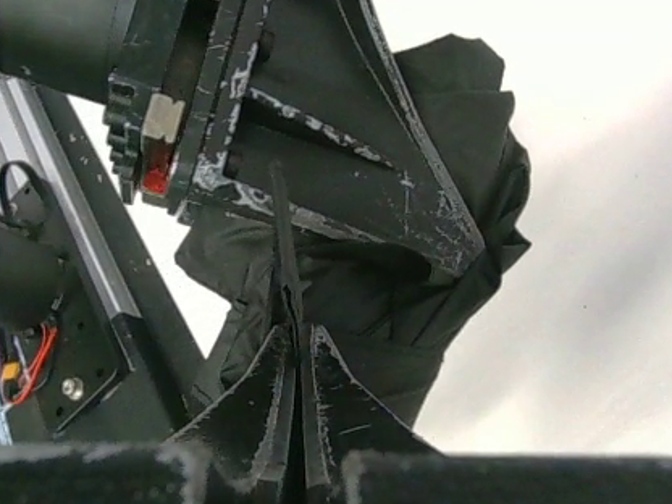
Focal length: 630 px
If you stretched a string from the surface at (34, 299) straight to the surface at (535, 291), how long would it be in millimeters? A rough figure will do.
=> 310mm
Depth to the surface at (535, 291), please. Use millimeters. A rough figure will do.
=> 304mm
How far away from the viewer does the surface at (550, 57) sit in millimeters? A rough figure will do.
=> 340mm
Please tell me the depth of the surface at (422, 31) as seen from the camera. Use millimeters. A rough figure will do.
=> 381mm
